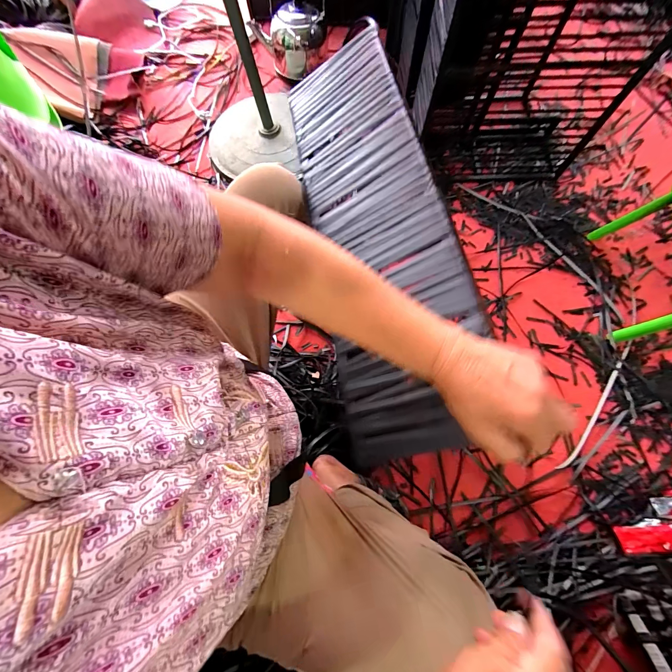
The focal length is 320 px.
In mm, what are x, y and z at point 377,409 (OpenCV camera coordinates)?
(49, 87, 374)

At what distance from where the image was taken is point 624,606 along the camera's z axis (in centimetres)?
68.3

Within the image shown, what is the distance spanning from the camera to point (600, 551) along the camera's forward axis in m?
0.734

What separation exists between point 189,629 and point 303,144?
0.646 m

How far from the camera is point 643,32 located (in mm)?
743

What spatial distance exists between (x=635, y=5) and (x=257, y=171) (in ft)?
3.105

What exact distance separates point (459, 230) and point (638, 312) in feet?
1.875

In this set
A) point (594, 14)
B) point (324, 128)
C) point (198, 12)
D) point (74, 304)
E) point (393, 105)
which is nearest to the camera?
point (74, 304)

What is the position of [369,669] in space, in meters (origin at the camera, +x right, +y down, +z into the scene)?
(0.034, 0.338, 0.321)

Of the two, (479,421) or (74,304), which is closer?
(74,304)

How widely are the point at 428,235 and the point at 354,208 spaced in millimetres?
131

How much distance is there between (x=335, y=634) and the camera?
0.339 meters

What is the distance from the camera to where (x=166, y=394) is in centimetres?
22.0

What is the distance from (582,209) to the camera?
3.438 ft

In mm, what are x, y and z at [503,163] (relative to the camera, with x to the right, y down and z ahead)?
(561, -580, 1062)

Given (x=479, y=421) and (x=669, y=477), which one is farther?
(x=669, y=477)

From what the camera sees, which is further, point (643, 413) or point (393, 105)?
point (643, 413)

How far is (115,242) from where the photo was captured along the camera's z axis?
199 mm

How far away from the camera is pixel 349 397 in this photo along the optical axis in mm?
397

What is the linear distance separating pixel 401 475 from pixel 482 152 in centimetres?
105.1

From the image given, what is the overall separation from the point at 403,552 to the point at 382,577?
5.8cm

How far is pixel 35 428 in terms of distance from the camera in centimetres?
14.1

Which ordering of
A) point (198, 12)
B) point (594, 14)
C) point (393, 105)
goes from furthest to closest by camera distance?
point (198, 12)
point (594, 14)
point (393, 105)
